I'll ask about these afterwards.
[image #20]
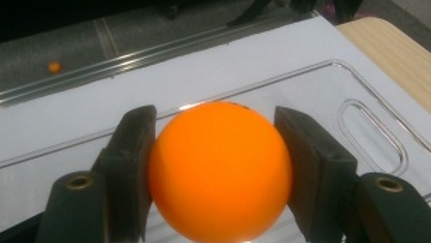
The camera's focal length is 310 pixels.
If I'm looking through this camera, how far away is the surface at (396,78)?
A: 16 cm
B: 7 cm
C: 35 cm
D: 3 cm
C
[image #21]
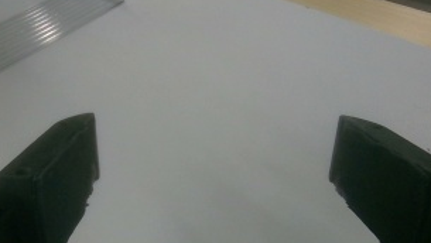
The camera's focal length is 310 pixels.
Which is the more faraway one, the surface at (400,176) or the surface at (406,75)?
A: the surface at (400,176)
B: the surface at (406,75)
B
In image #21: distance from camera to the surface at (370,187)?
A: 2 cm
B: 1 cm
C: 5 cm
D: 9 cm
D
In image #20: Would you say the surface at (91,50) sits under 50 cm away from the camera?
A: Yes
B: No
B
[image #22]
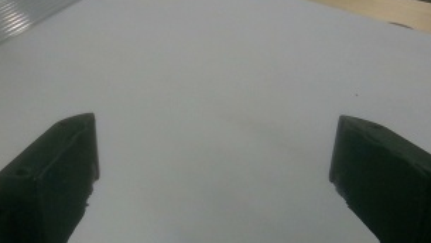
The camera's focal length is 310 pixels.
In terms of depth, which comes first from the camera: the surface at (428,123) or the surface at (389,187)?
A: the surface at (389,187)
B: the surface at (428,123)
A
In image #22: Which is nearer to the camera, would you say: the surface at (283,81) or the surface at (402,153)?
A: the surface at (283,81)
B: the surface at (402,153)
B
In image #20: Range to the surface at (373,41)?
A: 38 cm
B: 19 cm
A
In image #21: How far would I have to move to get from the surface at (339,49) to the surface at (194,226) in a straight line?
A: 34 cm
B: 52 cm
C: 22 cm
C
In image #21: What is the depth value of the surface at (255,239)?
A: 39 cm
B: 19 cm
B
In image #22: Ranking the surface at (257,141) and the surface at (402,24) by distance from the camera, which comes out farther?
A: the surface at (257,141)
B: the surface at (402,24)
B
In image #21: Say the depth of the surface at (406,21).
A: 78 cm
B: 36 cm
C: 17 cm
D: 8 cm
B
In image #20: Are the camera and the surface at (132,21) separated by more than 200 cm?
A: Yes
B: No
B
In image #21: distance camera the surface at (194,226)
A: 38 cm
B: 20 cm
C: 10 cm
B
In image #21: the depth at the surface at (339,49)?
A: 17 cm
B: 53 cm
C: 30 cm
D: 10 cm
C
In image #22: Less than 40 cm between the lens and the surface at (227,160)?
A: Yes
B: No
A
